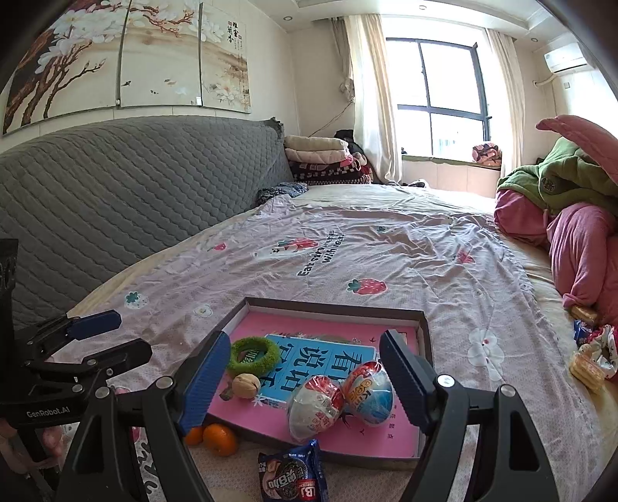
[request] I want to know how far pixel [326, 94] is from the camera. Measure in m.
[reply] It's 2.219 m away.
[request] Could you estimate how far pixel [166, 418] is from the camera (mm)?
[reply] 55 mm or so.
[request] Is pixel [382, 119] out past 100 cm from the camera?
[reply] yep
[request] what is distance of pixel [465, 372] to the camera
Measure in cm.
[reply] Maybe 23.6 cm.
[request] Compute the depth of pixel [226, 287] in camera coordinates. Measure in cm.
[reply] Roughly 48.6 cm.
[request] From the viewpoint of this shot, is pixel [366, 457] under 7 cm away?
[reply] nope
